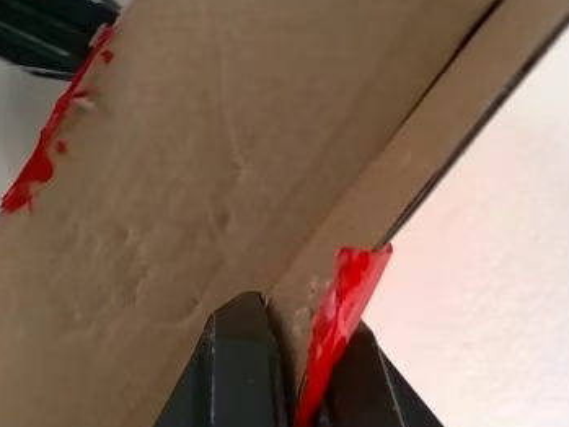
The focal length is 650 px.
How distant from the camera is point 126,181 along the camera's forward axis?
0.370 ft

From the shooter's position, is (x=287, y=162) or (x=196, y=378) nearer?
(x=196, y=378)

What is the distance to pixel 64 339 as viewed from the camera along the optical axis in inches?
4.44

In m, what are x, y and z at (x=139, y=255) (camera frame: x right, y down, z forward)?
(-0.026, 0.007, 0.112)

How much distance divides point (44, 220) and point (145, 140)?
2.4cm

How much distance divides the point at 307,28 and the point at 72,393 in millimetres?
76

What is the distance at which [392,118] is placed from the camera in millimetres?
106

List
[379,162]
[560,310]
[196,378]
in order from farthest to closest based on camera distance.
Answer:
[560,310], [379,162], [196,378]

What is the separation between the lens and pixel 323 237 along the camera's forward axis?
10.0cm

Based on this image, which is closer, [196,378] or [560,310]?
[196,378]

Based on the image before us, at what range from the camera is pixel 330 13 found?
107 millimetres

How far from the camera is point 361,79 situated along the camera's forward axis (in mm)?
106

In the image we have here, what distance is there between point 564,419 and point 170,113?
0.17 meters

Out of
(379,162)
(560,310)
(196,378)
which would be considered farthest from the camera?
(560,310)

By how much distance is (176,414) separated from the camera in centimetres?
6.4

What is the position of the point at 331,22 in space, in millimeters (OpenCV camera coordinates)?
(8, -31, 107)

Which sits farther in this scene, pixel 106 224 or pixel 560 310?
pixel 560 310

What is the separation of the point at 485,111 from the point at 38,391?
9.0 centimetres

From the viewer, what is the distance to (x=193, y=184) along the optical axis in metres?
0.11

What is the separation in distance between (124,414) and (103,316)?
0.02 metres

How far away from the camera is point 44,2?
6.96 inches

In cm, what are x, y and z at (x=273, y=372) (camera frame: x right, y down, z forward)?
(-0.1, 1.7, 6.7)
